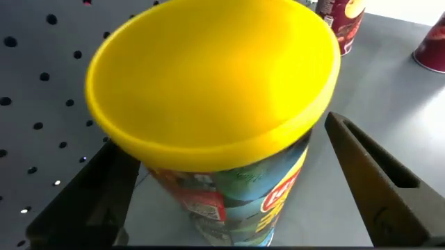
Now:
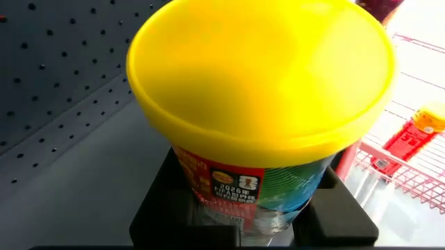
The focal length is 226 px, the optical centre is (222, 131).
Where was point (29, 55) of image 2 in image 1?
[74, 109]
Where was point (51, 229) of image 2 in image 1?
out of view
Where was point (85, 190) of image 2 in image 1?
out of view
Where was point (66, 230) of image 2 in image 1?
out of view
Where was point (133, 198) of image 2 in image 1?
out of view
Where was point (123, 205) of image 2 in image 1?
out of view
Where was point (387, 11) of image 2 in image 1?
out of view
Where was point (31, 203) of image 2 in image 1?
out of view
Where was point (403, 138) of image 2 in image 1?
out of view
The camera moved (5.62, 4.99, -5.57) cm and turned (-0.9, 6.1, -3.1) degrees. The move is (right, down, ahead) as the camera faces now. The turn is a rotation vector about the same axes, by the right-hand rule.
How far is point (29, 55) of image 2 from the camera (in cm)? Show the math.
Match in image 1: (74, 109)
Lens distortion: small
With the camera's turn undone = (74, 109) rotated by (0.9, -6.1, 3.1) degrees = (38, 94)
Shift in y = 94 − 55 = 39 px
Pixels from centre = 94 − 131 = -37 px
Depth = (focal length × move down − pixels from centre × move ahead) ÷ shift = (226 × 4.99 − (-37) × (-5.57)) ÷ 39 = (1127.74 − 206.09) ÷ 39 = 921.65 ÷ 39 = 23.6 cm
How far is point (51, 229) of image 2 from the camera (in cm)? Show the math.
Match in image 1: out of view, so can't triangulate
Depth ≈ 24.4 cm
